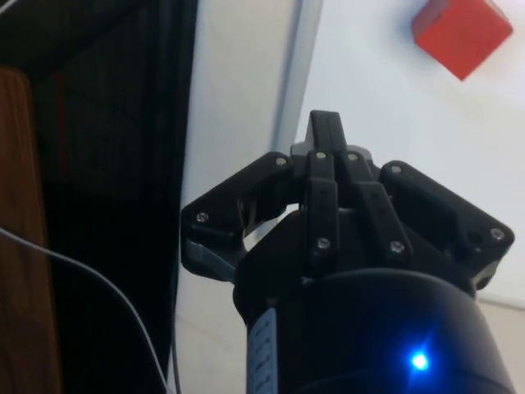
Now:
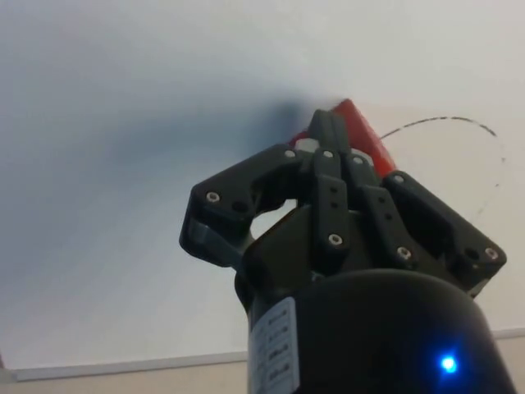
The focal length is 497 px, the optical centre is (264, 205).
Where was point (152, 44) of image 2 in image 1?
out of view
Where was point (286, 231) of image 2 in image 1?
moved
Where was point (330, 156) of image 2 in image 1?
moved
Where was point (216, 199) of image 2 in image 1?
moved
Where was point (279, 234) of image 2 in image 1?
moved
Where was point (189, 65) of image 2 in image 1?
out of view
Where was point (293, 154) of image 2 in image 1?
moved
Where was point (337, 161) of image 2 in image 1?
moved
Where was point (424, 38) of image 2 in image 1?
out of view
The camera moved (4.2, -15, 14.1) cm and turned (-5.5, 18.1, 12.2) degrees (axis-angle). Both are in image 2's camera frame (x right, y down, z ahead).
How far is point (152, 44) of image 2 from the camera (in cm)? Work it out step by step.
Same point in image 1: out of view, so can't triangulate
Depth ≈ 24.2 cm
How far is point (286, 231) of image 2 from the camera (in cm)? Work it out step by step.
Same point in image 1: it moved, so can't triangulate
Depth ≈ 14.6 cm
